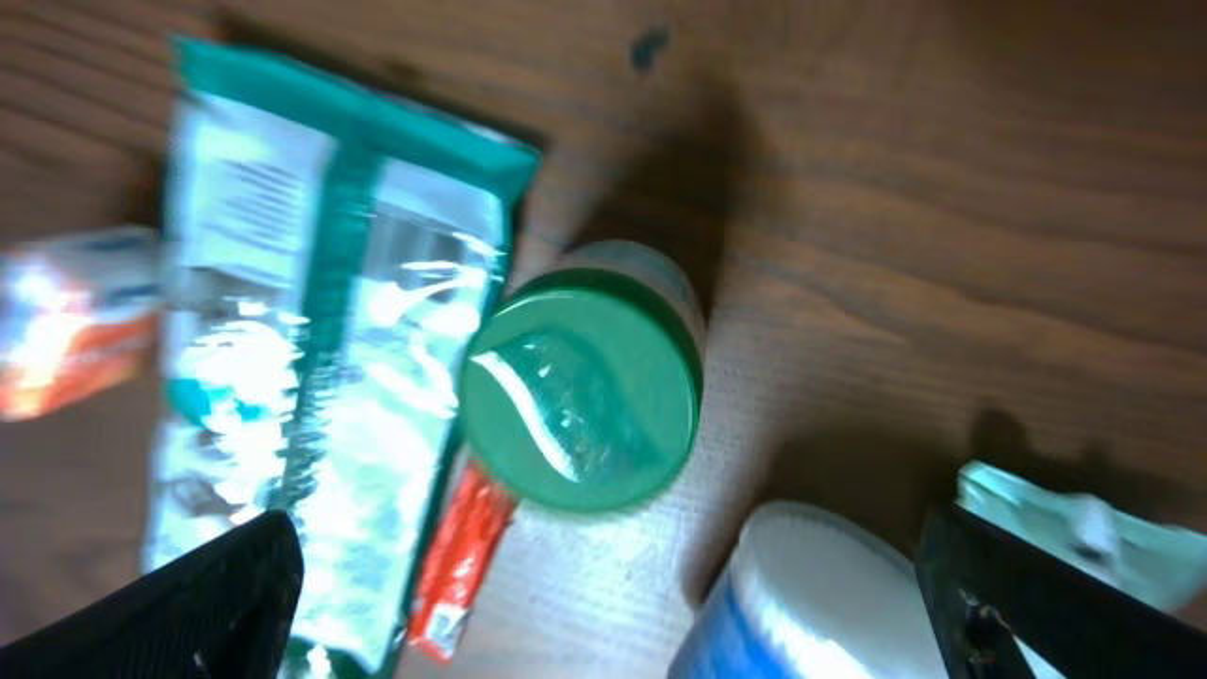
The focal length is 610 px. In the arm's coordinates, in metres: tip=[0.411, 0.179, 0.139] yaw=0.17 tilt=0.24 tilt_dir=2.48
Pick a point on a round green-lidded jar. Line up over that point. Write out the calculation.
Round green-lidded jar: pixel (585, 359)
Going straight down, the gripper lands at: (639, 418)
Gap right in the image ≈ -0.014 m
Gap up in the image ≈ 0.015 m
Image right, in the arm's axes = (cos(yaw), sin(yaw)) = (cos(0.17), sin(0.17)) = (0.986, 0.169)
Image up, in the arm's axes = (-sin(yaw), cos(yaw)) = (-0.169, 0.986)
Move = gap right × image right + gap up × image up = -0.014 × (0.986, 0.169) + 0.015 × (-0.169, 0.986) = (-0.016, 0.012) m
Target = tip + move = (0.411, 0.179) + (-0.016, 0.012) = (0.395, 0.191) m
Distance to move = √((-0.016)² + 0.012²) = 0.02000 m
Lined up already (within 0.02 m)? 0.02000 ≥ 0.02, so no
